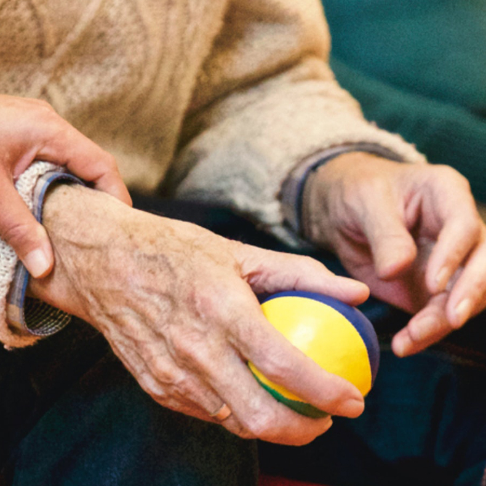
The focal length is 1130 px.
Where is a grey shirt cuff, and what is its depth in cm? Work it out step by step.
Location: (309, 168)
Edge pixels: (282, 205), (374, 143)
Size in pixels = √((374 − 282)² + (205 − 143)²) = 111 px
Physical size ≈ 7.5 cm
Distance from the camera = focal length × physical size ÷ size in pixels = 1130 × 7.5 ÷ 111 = 76.4 cm
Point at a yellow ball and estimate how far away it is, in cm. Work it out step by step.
Location: (322, 341)
Edge pixels: (265, 298), (373, 380)
Size in pixels = √((373 − 265)² + (380 − 298)²) = 136 px
Physical size ≈ 6.5 cm
Distance from the camera = focal length × physical size ÷ size in pixels = 1130 × 6.5 ÷ 136 = 54.0 cm
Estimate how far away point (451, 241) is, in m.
0.647
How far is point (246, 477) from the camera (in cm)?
61.7
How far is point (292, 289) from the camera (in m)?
0.556
